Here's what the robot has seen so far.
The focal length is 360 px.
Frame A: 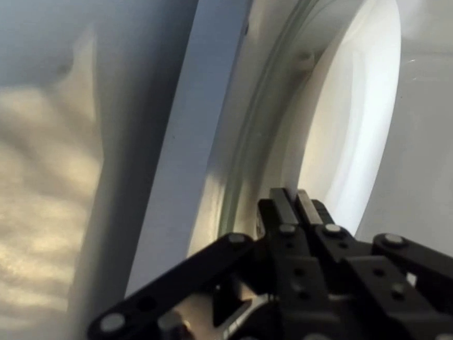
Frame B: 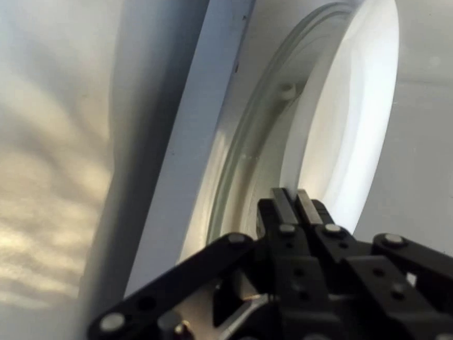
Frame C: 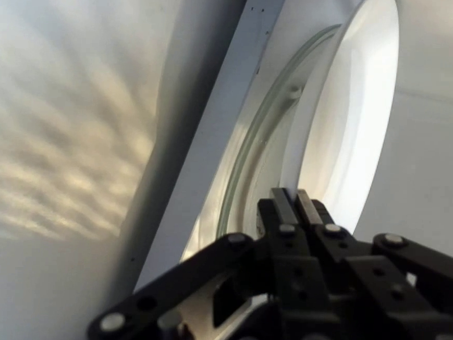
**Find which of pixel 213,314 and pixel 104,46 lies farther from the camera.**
Pixel 104,46

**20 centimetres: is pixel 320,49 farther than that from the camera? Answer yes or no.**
Yes

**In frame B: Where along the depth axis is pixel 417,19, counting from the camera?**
28.4 centimetres

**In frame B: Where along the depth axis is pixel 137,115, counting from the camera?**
18.5 centimetres

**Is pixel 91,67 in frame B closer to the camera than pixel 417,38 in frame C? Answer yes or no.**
Yes

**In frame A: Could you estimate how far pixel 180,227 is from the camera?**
15.1 centimetres

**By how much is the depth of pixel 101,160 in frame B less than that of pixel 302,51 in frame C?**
6.5 centimetres

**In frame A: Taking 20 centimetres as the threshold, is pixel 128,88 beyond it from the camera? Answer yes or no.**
No

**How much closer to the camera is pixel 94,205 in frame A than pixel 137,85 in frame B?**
2.6 centimetres

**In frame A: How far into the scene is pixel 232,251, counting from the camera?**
11.4 centimetres

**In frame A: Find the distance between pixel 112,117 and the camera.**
15.2 centimetres

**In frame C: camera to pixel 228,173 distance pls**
23.6 centimetres

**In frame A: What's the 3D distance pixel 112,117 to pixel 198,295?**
8.9 centimetres

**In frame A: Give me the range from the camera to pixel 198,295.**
9.7 centimetres

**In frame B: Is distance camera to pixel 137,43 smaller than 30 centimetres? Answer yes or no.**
Yes

